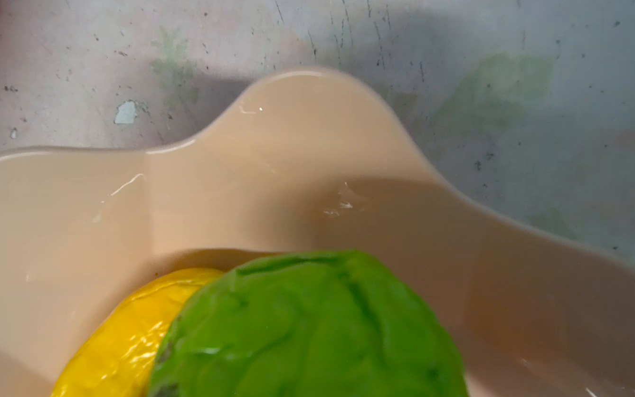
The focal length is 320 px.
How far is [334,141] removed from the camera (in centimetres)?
9.1

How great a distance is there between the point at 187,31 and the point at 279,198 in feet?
0.327

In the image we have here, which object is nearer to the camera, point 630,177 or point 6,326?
point 6,326

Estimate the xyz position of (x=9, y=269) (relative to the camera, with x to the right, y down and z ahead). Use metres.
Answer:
(-0.101, 0.022, 0.102)

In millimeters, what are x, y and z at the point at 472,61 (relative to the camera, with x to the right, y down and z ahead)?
(68, -55, 145)

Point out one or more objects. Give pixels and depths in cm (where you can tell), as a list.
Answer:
- green bumpy fruit (308,374)
- peach bowl (298,128): 9.0 cm

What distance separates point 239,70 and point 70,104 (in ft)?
0.283

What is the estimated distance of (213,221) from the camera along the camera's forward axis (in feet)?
0.373

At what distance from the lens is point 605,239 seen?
0.142 metres

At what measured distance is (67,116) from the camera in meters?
0.159

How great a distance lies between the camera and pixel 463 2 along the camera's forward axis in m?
0.145

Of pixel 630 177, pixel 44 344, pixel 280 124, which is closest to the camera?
pixel 280 124

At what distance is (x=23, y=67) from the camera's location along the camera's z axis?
161mm

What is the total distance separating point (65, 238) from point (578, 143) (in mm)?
203

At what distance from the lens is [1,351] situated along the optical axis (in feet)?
0.365

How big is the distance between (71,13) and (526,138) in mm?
218

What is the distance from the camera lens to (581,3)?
14.2cm
